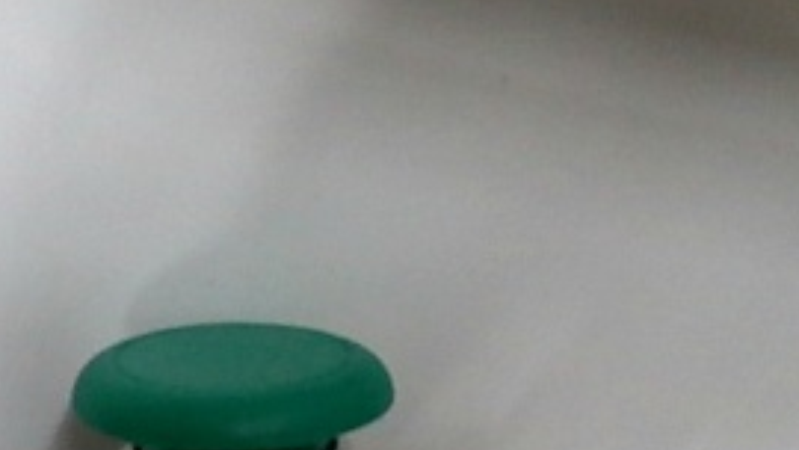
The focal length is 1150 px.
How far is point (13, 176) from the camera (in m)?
0.146
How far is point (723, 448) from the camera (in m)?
0.177
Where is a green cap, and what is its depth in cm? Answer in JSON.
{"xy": [232, 407], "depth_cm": 13.0}
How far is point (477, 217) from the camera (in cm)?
16.1
